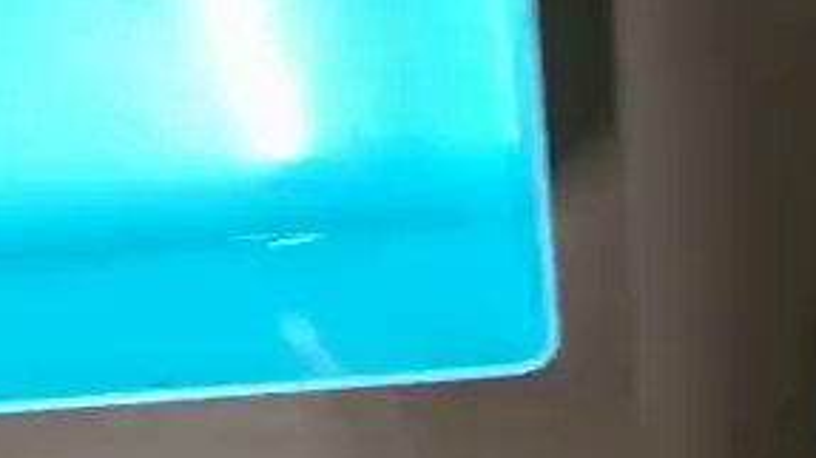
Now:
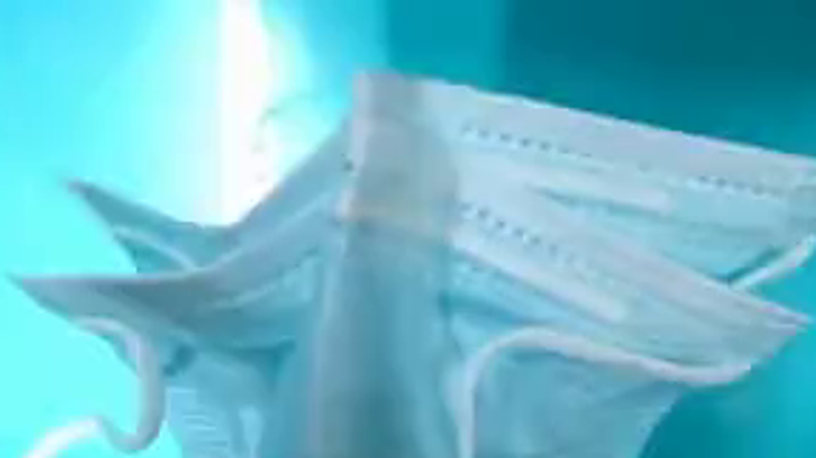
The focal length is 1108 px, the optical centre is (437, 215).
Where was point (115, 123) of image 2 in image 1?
out of view
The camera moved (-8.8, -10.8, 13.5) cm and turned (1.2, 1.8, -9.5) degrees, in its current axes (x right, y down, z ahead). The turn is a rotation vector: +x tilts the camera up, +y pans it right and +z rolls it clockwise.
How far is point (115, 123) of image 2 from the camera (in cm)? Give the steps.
In image 1: out of view, so can't triangulate
Depth ~ 26.2 cm
